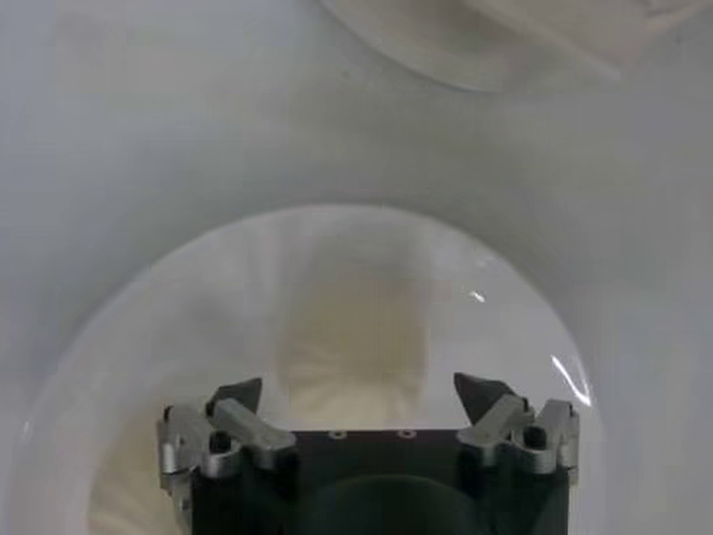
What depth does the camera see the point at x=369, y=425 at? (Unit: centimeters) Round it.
Around 26cm.
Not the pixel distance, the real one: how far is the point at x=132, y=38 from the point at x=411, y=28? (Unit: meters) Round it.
~0.15m
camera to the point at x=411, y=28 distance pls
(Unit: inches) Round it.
It's roughly 10in from the lens.
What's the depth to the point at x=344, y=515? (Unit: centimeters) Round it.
It's about 13cm away.
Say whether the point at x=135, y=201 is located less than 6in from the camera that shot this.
Nope
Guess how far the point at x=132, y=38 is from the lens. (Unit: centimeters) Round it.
Looks like 23cm.
